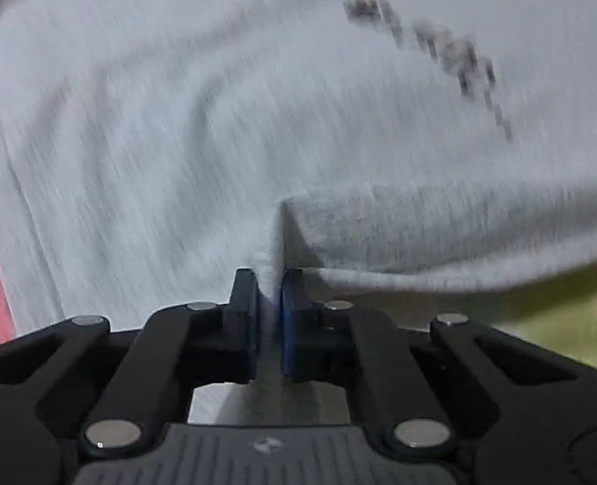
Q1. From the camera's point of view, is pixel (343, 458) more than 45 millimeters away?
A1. Yes.

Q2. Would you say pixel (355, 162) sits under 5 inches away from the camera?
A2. No.

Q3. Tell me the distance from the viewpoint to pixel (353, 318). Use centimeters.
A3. 10.3 centimeters.

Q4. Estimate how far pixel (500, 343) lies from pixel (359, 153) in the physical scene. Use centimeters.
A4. 15.5 centimeters.

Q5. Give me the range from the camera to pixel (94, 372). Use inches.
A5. 3.3 inches.

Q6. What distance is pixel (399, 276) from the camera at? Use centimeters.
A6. 17.9 centimeters.

